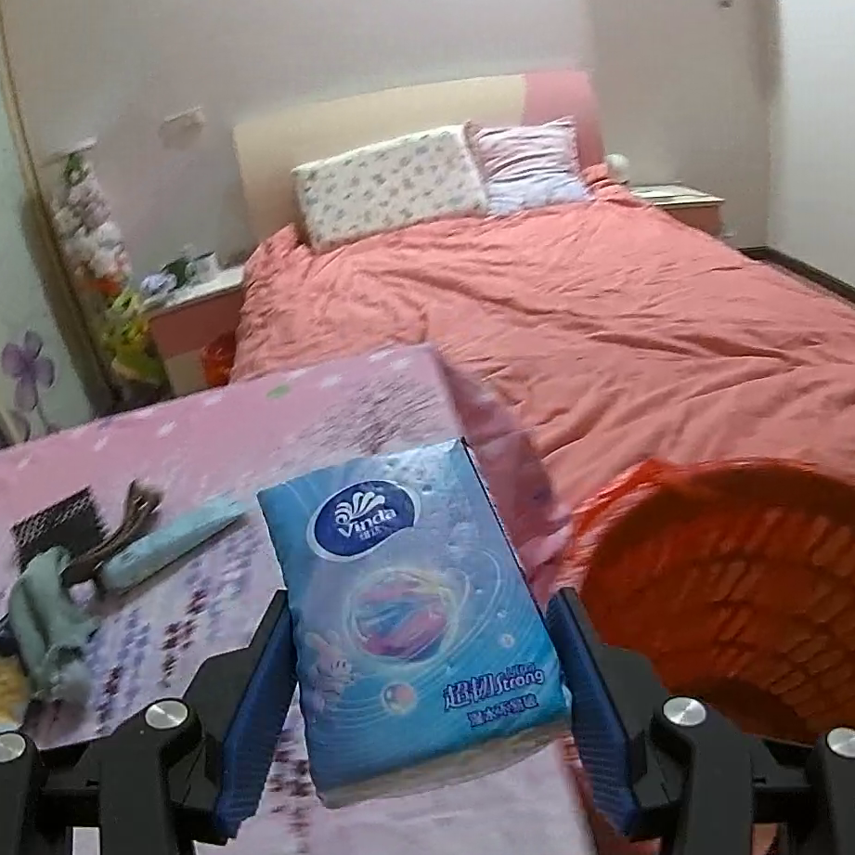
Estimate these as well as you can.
Which direction, right or left, gets the blue Vinda tissue pack over to the orange bin located at (802, 600)?
Options: right | left
Answer:
right
Seen from the camera, does the teal cloth located at (45, 618) have to move closer or farther to get over to the black patterned card?
Options: closer | farther
Answer:
farther
The orange bin located at (802, 600) is the destination. Which way should the teal cloth located at (45, 618) be pushed: left or right?
Options: right | left
Answer:
right
For the blue Vinda tissue pack to reach the black patterned card, which depth direction relative to the camera is needed: farther or closer?
Options: closer | farther
Answer:
farther
